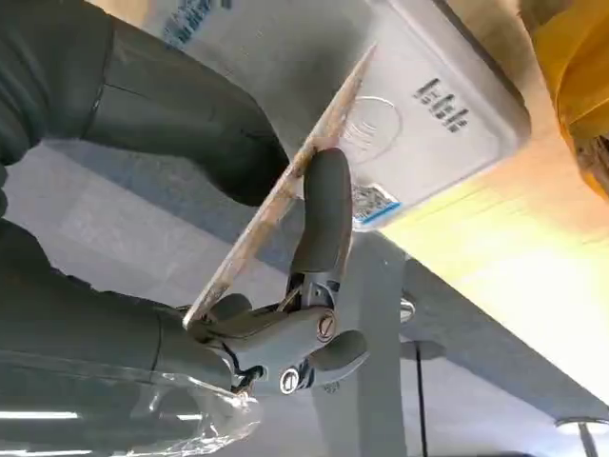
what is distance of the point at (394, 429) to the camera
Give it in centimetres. 116.6 centimetres
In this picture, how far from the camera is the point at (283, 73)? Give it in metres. 0.132 metres
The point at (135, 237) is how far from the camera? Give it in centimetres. 164.6 centimetres
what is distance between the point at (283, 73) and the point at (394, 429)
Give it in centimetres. 123.3 centimetres
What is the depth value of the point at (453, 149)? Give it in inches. 5.9 inches
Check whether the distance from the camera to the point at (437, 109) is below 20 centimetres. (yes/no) yes
